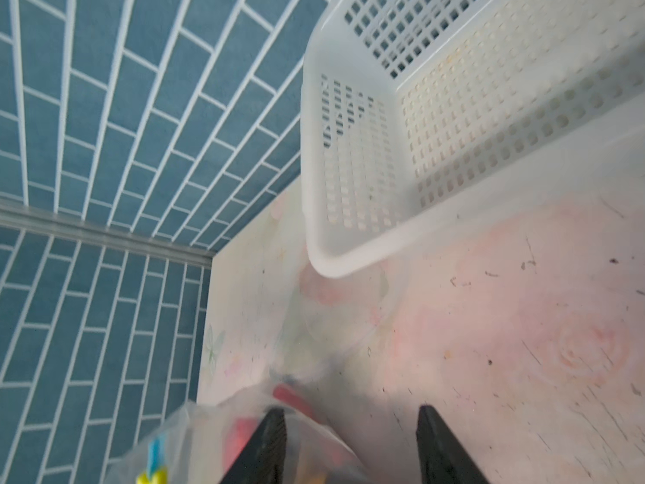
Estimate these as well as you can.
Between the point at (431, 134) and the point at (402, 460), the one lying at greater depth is the point at (431, 134).
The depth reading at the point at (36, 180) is 54 cm.
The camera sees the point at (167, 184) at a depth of 56 cm.
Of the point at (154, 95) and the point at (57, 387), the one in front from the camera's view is the point at (154, 95).
